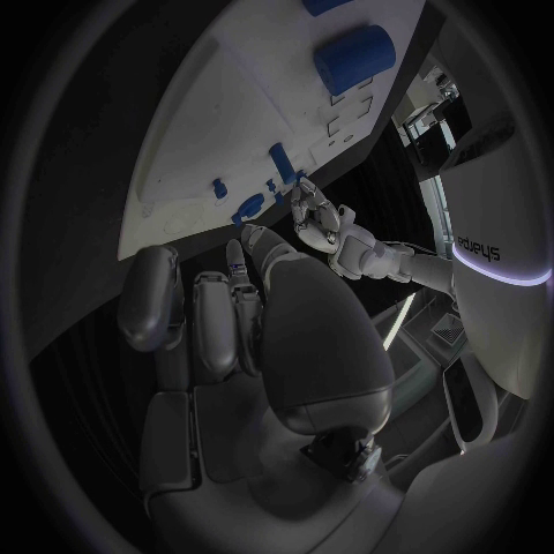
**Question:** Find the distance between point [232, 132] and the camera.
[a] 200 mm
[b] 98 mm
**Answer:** b

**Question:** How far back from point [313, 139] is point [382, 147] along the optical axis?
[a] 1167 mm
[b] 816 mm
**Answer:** b

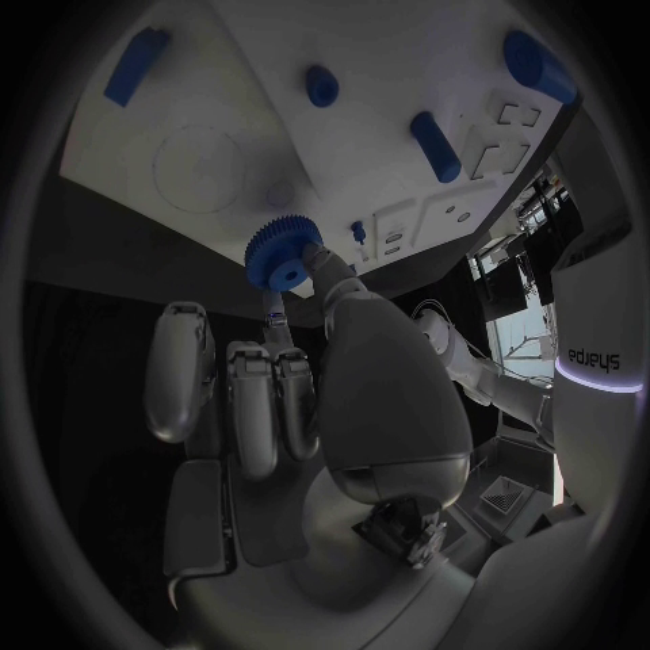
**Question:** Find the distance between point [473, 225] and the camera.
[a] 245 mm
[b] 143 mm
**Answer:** a

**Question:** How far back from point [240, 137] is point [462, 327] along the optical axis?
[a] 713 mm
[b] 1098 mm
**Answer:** b

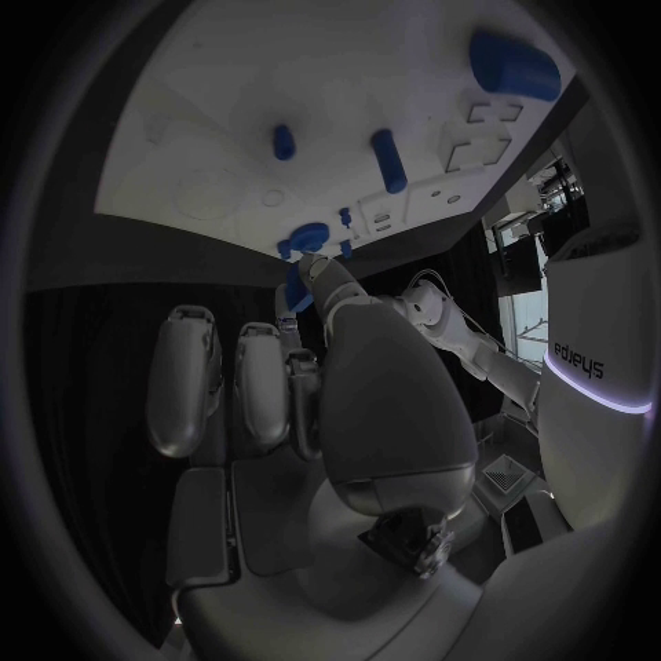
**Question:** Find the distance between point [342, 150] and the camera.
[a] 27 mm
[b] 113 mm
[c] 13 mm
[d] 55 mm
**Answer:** b

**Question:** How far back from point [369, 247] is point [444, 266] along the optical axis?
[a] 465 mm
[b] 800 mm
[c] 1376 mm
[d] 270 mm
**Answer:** b

